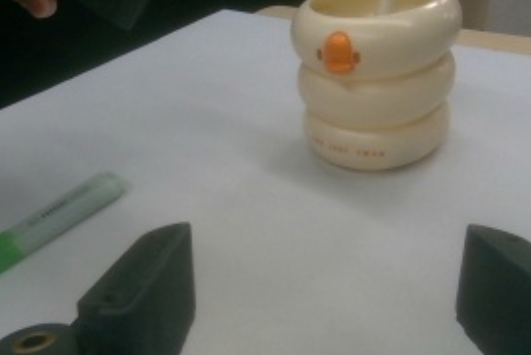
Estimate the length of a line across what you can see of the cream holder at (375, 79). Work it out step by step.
True span ≈ 9.5 cm
Edges: (298, 78), (453, 78)
Span in the image = 453 - 298 = 155 px
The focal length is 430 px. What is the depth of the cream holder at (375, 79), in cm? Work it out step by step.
Distance = focal length · true span / span in the image = 430 · 9.5 / 155 = 26.4 cm
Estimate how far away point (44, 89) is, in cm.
54.7
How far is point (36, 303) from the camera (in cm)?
24.6
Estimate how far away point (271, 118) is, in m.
0.365
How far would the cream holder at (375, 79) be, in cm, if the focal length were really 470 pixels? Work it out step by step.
Distance = focal length · true span / span in the image = 470 · 9.5 / 155 = 28.8 cm
